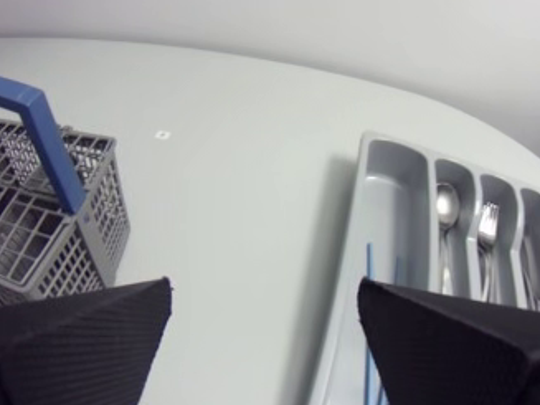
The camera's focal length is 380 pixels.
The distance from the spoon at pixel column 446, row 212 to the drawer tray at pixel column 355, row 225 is 15.0 centimeters.
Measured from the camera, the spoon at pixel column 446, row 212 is 41.5 centimeters away.
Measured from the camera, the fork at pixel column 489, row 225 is 41.4 centimeters away.
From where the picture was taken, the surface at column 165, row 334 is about 30.2 centimeters away.
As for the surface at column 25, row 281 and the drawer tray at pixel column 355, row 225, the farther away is the drawer tray at pixel column 355, row 225.
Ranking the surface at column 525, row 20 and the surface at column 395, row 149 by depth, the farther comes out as the surface at column 525, row 20.
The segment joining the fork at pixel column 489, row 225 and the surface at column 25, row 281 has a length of 48.0 centimeters.
